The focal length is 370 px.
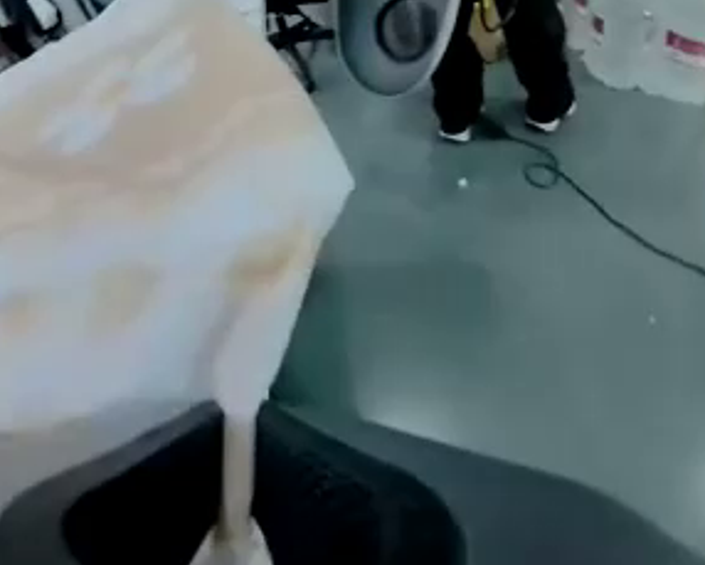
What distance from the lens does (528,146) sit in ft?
3.916

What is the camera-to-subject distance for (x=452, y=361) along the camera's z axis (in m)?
0.910

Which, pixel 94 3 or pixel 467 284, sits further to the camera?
pixel 94 3

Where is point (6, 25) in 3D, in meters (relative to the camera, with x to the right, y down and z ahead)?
(-3.135, -2.361, 1.968)

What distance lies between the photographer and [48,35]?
7.135ft

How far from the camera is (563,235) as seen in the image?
1024 mm

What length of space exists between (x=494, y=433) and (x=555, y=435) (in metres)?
0.134

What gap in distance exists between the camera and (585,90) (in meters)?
1.290

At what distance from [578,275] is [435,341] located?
1.365 feet

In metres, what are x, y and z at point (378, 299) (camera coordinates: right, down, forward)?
(0.068, 0.045, 1.007)

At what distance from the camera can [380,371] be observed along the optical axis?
3.016 ft

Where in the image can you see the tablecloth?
[104,215]

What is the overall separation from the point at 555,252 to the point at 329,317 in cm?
62.8

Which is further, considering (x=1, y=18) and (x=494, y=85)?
(x=1, y=18)

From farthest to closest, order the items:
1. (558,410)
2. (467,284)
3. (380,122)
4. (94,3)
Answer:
(94,3) > (380,122) > (467,284) > (558,410)

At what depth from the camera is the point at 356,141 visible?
4.358 feet

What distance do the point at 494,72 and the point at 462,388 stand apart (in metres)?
1.251

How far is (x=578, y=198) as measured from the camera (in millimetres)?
1074
